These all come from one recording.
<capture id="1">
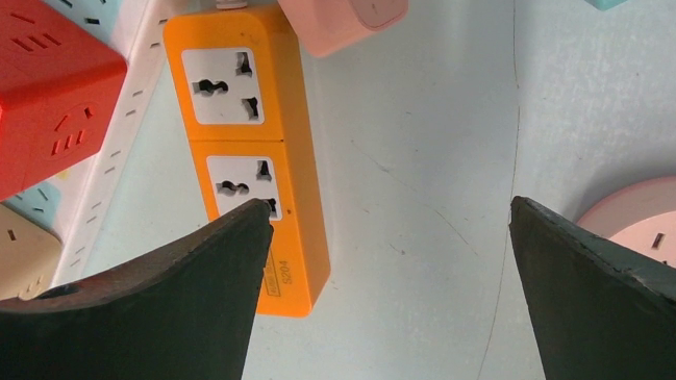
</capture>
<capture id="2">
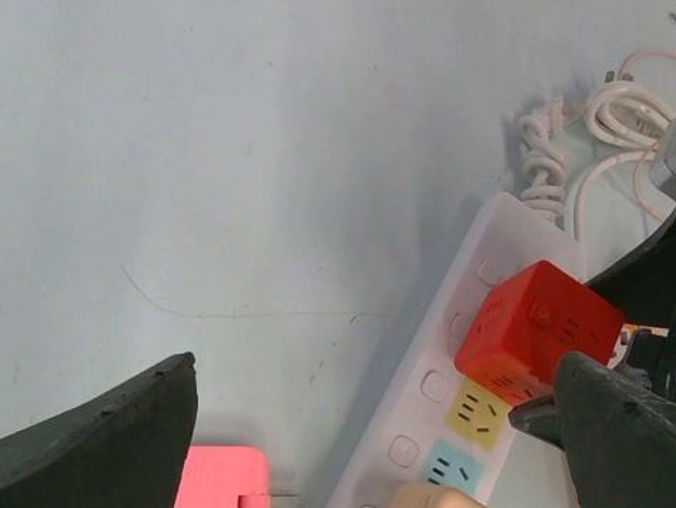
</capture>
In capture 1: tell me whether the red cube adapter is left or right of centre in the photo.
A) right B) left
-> B
